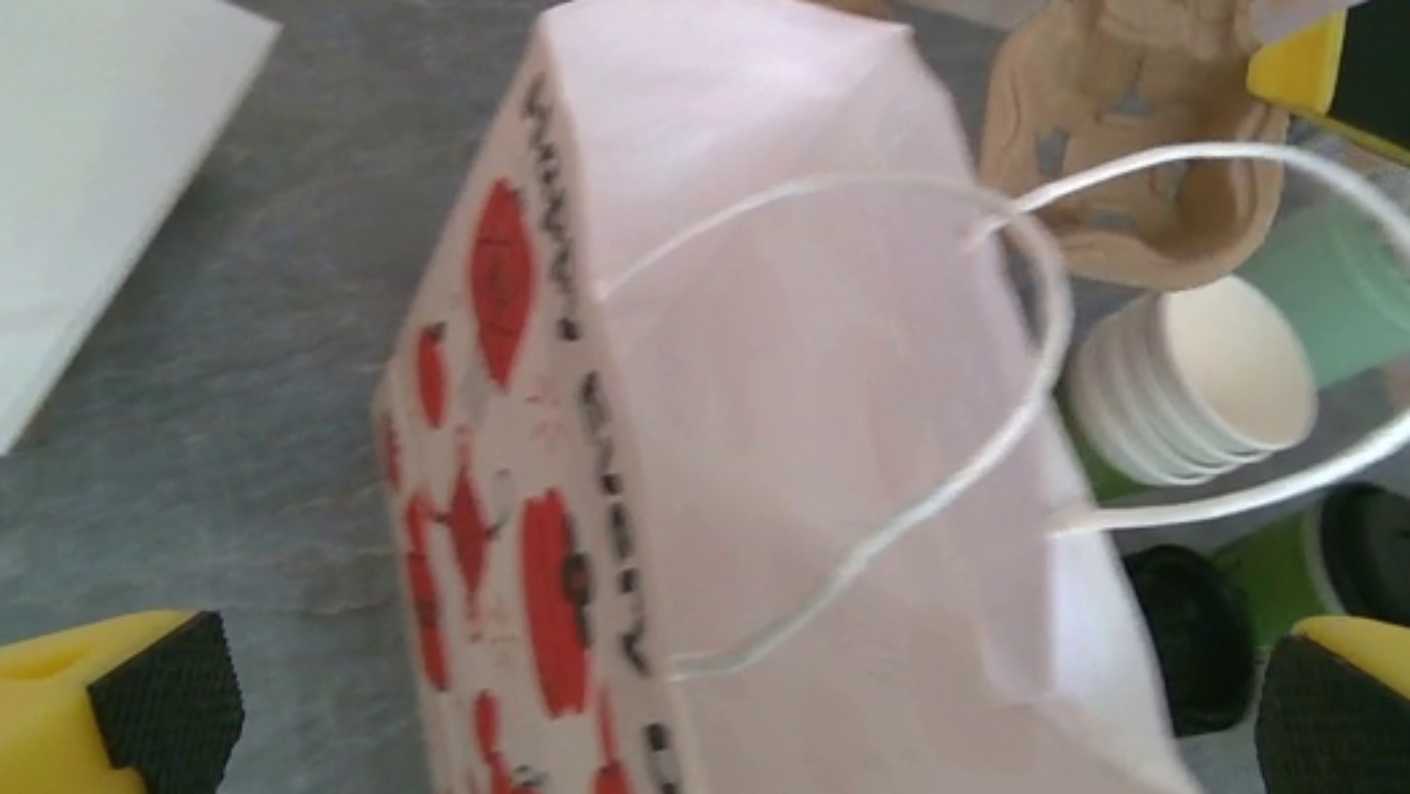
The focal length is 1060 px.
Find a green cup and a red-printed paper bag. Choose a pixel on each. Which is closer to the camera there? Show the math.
Green cup: pixel (1325, 267), depth ≈ 60.3 cm
Red-printed paper bag: pixel (991, 674), depth ≈ 27.2 cm
Compare the depths: 27.2 < 60.3
Closer: red-printed paper bag
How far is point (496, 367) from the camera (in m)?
0.277
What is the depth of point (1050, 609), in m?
0.246
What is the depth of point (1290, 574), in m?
0.537
